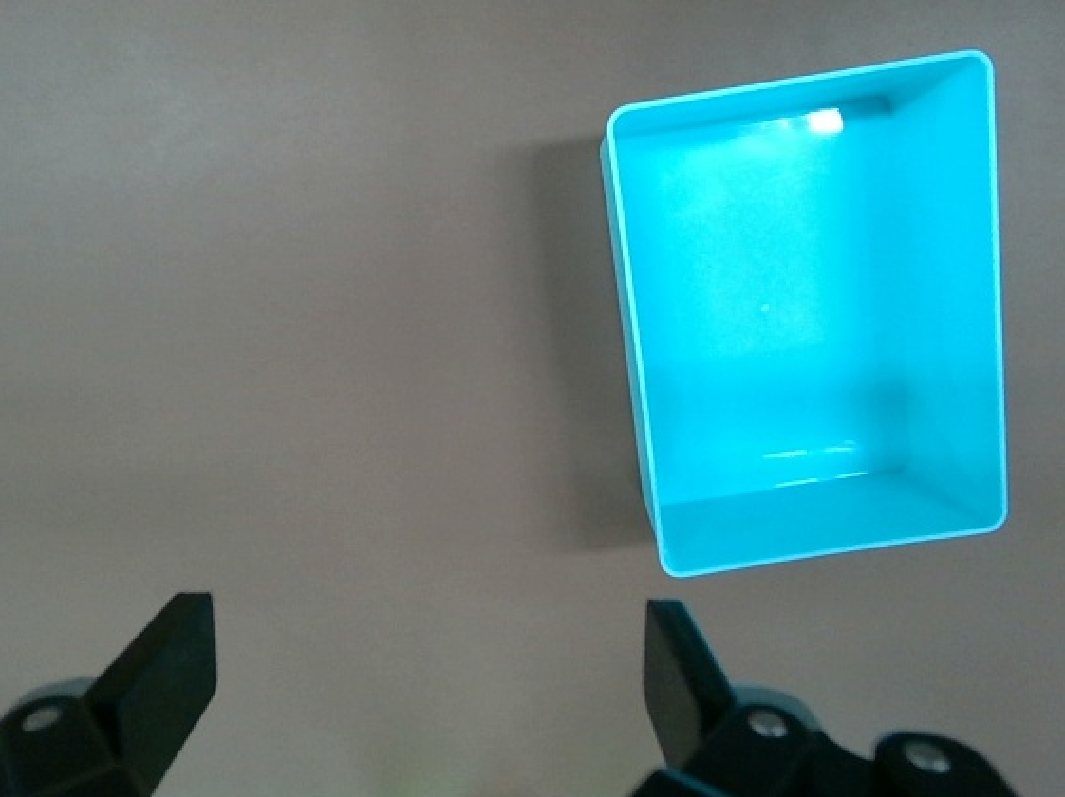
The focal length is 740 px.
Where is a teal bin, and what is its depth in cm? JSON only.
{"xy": [807, 222], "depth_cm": 56.6}
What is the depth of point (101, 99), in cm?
55.5
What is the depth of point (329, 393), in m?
0.59
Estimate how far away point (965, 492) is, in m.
0.54
